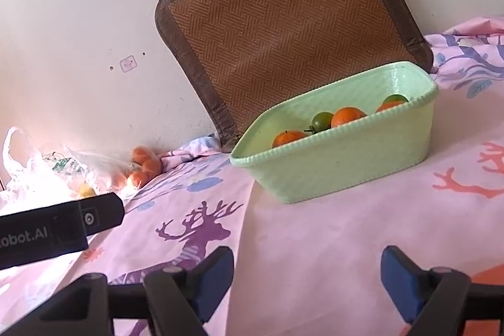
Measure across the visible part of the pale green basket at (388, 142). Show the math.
True size ≈ 14.0 cm
Edges: (245, 168), (432, 103)
Size in the image = sqrt((432 - 245)^2 + (168 - 103)^2) = 198 px
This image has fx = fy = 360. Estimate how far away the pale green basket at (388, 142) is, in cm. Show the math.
Distance = focal length * true size / size in the image = 360 * 14.0 / 198 = 25.5 cm
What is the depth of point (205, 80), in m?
0.59
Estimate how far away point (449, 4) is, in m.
0.54
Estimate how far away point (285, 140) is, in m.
0.33
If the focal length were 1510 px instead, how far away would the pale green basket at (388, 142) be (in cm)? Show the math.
Distance = focal length * true size / size in the image = 1510 * 14.0 / 198 = 106.8 cm
